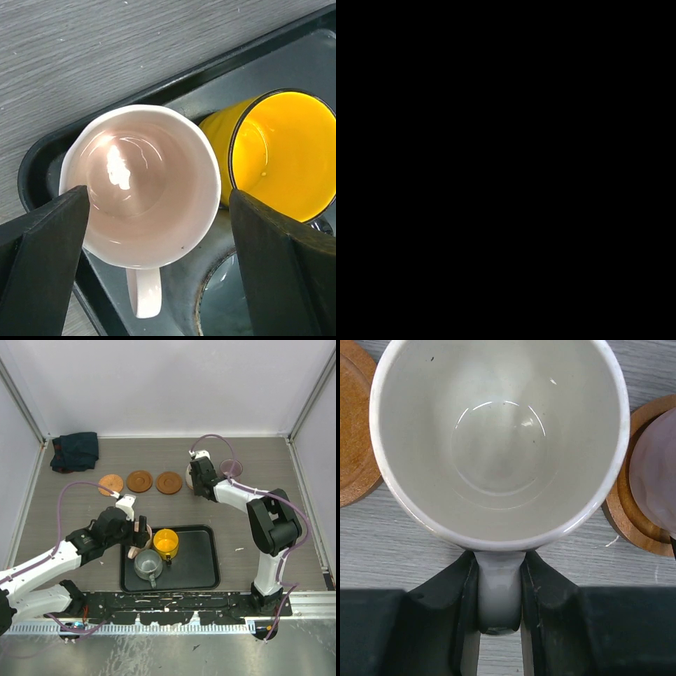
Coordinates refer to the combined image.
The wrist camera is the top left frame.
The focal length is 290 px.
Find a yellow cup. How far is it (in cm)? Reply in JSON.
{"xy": [287, 154], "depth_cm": 23.8}
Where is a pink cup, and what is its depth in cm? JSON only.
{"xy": [144, 184], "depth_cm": 20.6}
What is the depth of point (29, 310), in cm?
8.4
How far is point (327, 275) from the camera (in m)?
0.06
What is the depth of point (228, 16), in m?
0.26
